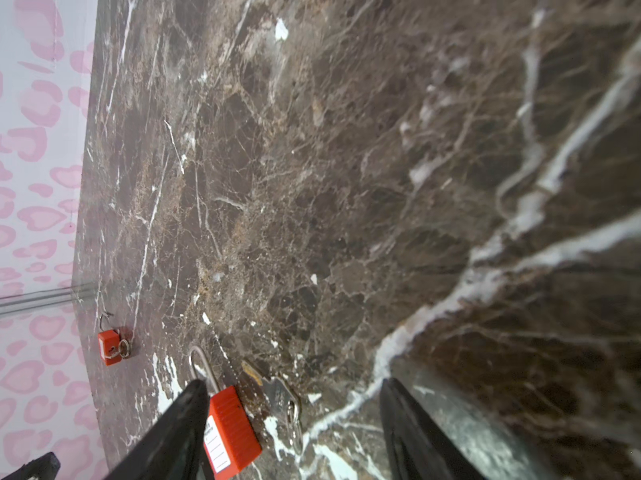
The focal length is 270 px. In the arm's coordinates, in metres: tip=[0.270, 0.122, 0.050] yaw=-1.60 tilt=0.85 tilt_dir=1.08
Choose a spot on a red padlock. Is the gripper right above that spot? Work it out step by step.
Red padlock: at (232, 432)
Where the gripper would land: (353, 349)
Offset right in the picture ≈ -0.078 m
Offset up in the picture ≈ -0.077 m
Picture right, in the arm's axes = (cos(yaw), sin(yaw)) = (cos(-1.60), sin(-1.60)) = (-0.029, -1.000)
Picture up, in the arm's axes = (-sin(yaw), cos(yaw)) = (1.000, -0.029)
Move = offset right * picture right + offset up * picture up = -0.078 * (-0.029, -1.000) + (-0.077) * (1.000, -0.029) = (-0.075, 0.080) m
Target = tip + move = (0.270, 0.122) + (-0.075, 0.080) = (0.195, 0.202) m
Distance to move = sqrt((-0.075)^2 + 0.080^2) = 0.110 m
Lined up (within 0.02 m)? 0.110 >= 0.02, so no
